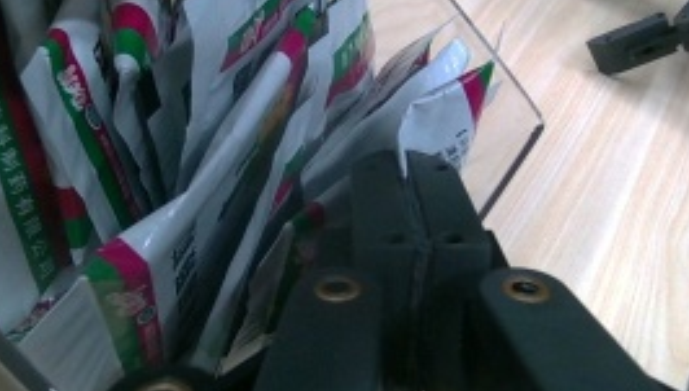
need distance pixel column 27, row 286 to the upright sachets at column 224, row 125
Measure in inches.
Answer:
About 2.3 inches.
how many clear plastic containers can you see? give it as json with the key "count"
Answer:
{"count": 1}
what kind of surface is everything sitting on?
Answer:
it's a light surface with a wood grain look.
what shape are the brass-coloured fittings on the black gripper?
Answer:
round, like rings
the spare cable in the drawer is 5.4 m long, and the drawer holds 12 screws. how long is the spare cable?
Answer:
the spare cable is 5.4 m long.
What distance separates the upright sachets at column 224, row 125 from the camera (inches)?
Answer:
About 3.6 inches.
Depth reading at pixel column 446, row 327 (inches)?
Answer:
About 3.1 inches.
